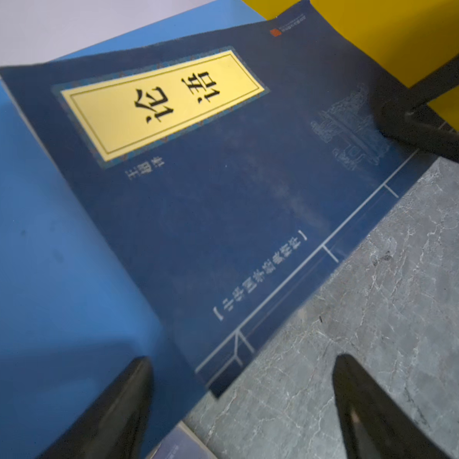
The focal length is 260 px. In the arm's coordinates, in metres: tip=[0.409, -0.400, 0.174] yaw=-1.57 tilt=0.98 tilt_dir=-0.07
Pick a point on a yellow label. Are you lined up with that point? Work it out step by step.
Yellow label: at (130, 110)
Where the gripper would land if it went straight down: (235, 375)
Offset right in the image ≈ -0.046 m
Offset up in the image ≈ 0.089 m
Image right, in the arm's axes = (cos(yaw), sin(yaw)) = (cos(-1.57), sin(-1.57)) = (0.001, -1.000)
Image up, in the arm's axes = (-sin(yaw), cos(yaw)) = (1.000, 0.001)
Move = offset right × image right + offset up × image up = -0.046 × (0.001, -1.000) + 0.089 × (1.000, 0.001) = (0.089, 0.046) m
Target = tip + move = (0.409, -0.400) + (0.089, 0.046) = (0.498, -0.354) m
Length of the move = √(0.089² + 0.046²) = 0.100 m
Lined up (within 0.02 m)? 0.100 ≥ 0.02, so no
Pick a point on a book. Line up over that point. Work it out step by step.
Book: at (216, 147)
Where the gripper would land if it went straight down: (235, 375)
Offset right in the image ≈ -0.010 m
Offset up in the image ≈ 0.082 m
Image right, in the arm's axes = (cos(yaw), sin(yaw)) = (cos(-1.57), sin(-1.57)) = (0.001, -1.000)
Image up, in the arm's axes = (-sin(yaw), cos(yaw)) = (1.000, 0.001)
Move = offset right × image right + offset up × image up = -0.010 × (0.001, -1.000) + 0.082 × (1.000, 0.001) = (0.082, 0.010) m
Target = tip + move = (0.409, -0.400) + (0.082, 0.010) = (0.491, -0.390) m
Length of the move = √(0.082² + 0.010²) = 0.083 m
Lined up already (within 0.02 m)? 0.083 ≥ 0.02, so no
